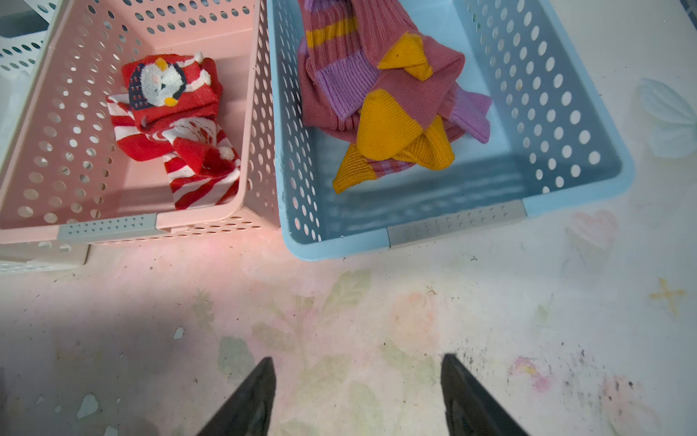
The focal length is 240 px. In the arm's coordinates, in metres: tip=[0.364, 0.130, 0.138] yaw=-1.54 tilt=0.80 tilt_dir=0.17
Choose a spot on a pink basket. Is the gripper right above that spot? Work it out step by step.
Pink basket: at (76, 193)
Going straight down, the gripper lands at: (373, 336)
Error right in the picture ~ -0.288 m
Error up in the picture ~ 0.122 m
Picture right, in the arm's axes = (cos(yaw), sin(yaw)) = (cos(-1.54), sin(-1.54)) = (0.031, -1.000)
Picture up, in the arm's axes = (-sin(yaw), cos(yaw)) = (1.000, 0.031)
Move = error right * picture right + error up * picture up = -0.288 * (0.031, -1.000) + 0.122 * (1.000, 0.031) = (0.113, 0.292) m
Target = tip + move = (0.364, 0.130) + (0.113, 0.292) = (0.477, 0.422) m
Distance to move = sqrt(0.113**2 + 0.292**2) = 0.313 m
Lined up (within 0.02 m)? 0.313 >= 0.02, so no
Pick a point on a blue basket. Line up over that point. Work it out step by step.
Blue basket: at (553, 161)
Going straight down, the gripper lands at: (373, 336)
Error right in the picture ~ 0.148 m
Error up in the picture ~ 0.126 m
Picture right, in the arm's axes = (cos(yaw), sin(yaw)) = (cos(-1.54), sin(-1.54)) = (0.031, -1.000)
Picture up, in the arm's axes = (-sin(yaw), cos(yaw)) = (1.000, 0.031)
Move = error right * picture right + error up * picture up = 0.148 * (0.031, -1.000) + 0.126 * (1.000, 0.031) = (0.131, -0.144) m
Target = tip + move = (0.364, 0.130) + (0.131, -0.144) = (0.495, -0.014) m
Distance to move = sqrt(0.131**2 + (-0.144)**2) = 0.195 m
Lined up to begin with (within 0.02 m)? 0.195 >= 0.02, so no
